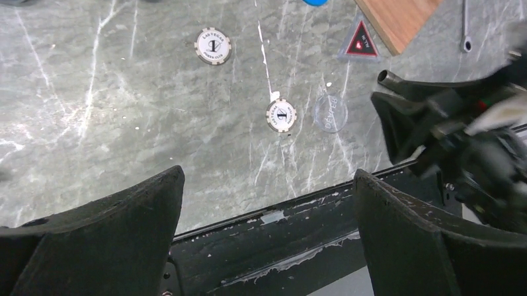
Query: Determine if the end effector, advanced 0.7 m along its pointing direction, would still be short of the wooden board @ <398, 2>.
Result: nope
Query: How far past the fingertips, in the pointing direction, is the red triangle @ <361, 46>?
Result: 26.0 cm
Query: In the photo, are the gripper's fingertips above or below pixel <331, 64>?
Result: below
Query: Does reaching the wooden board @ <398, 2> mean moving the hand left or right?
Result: right
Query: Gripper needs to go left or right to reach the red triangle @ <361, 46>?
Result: right
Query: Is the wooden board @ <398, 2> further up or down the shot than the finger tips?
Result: up
